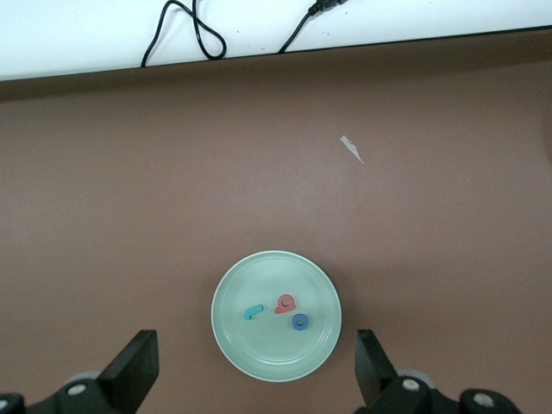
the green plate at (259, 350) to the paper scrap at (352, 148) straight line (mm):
349
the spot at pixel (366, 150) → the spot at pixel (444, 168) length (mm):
122
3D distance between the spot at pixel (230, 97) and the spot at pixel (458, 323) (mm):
502
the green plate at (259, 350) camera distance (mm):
522
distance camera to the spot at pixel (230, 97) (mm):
547
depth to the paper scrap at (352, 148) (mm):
525
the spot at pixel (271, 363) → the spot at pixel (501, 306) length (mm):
359
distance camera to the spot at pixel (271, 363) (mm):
515
